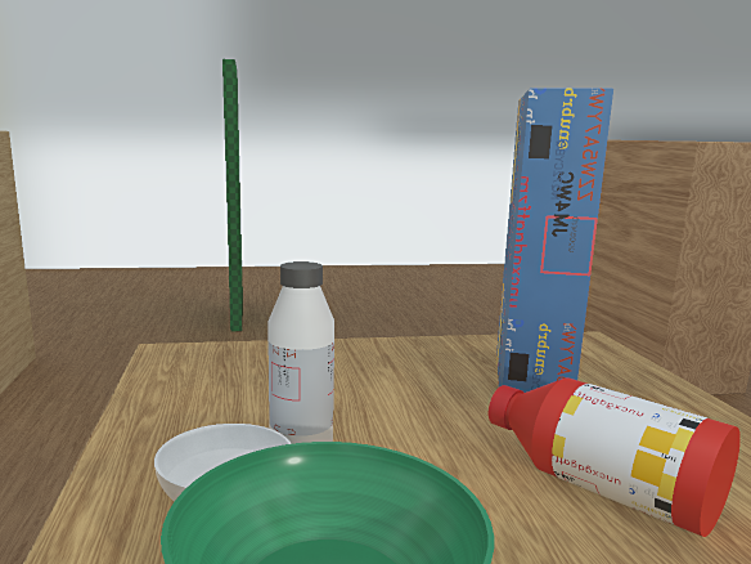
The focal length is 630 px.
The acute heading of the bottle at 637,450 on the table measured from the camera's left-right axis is 42°.
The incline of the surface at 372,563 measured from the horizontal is 0°.
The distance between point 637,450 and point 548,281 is 6.5 inches.
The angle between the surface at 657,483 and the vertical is 3°.
